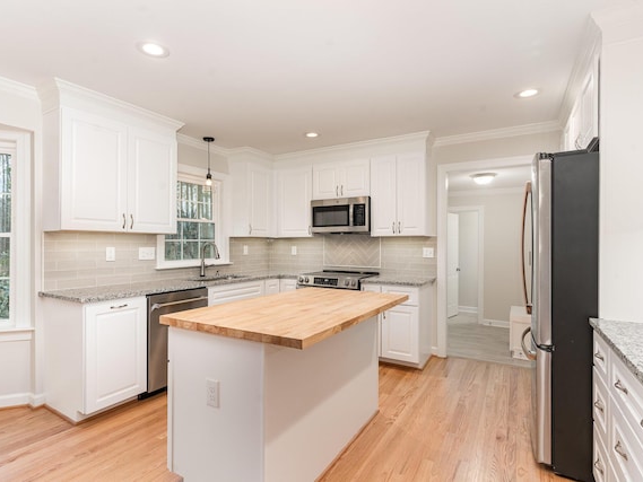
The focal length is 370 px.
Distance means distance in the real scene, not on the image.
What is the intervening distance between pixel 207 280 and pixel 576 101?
3478 mm

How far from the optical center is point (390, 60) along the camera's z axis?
7.77ft

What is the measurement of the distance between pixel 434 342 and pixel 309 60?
3255 mm

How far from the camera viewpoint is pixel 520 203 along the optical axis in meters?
5.94

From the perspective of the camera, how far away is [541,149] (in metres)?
3.66

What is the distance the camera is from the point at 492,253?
6.16 m

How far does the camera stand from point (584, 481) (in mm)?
2022

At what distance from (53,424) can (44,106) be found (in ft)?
7.74

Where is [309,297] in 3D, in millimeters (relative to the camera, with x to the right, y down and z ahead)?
(-84, 378, 2454)

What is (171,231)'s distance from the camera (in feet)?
11.5

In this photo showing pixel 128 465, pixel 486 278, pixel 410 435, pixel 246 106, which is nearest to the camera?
pixel 128 465

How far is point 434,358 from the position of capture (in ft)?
13.6

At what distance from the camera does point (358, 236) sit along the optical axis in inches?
181

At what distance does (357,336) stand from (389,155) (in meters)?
2.33

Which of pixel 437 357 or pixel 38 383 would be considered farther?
pixel 437 357

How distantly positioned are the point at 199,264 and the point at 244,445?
282 cm

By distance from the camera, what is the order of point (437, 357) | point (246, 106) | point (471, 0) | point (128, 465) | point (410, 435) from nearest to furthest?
point (471, 0), point (128, 465), point (410, 435), point (246, 106), point (437, 357)

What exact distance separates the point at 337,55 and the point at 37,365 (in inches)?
126

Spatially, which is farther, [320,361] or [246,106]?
[246,106]

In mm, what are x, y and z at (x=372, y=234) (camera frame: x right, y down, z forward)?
(579, -77, 4220)

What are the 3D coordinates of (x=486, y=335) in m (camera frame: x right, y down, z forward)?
(2.33, 1.35, 5.26)

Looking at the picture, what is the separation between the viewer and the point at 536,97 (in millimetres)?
2973

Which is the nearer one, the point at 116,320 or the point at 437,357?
the point at 116,320
